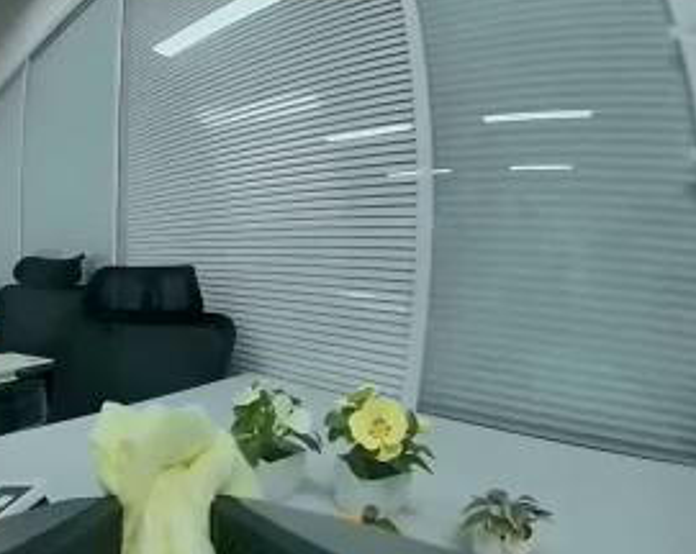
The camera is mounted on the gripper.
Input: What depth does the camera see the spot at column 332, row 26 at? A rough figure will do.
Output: 94 centimeters
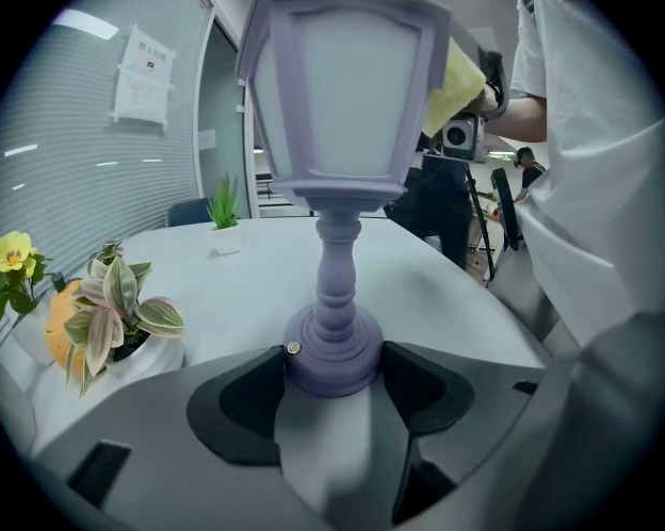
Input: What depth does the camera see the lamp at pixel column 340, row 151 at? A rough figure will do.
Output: 3 centimeters
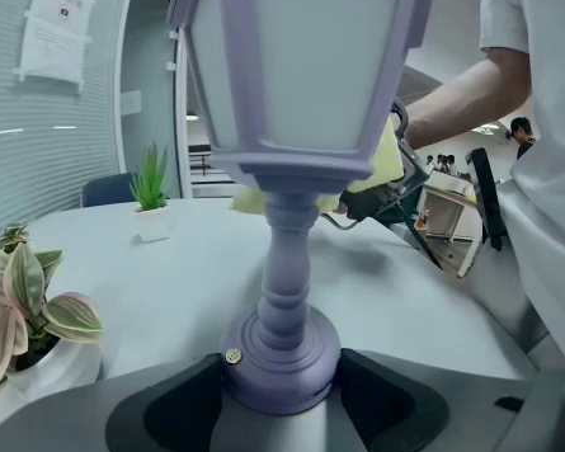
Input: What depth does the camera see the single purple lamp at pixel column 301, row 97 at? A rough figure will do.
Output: 4 centimeters
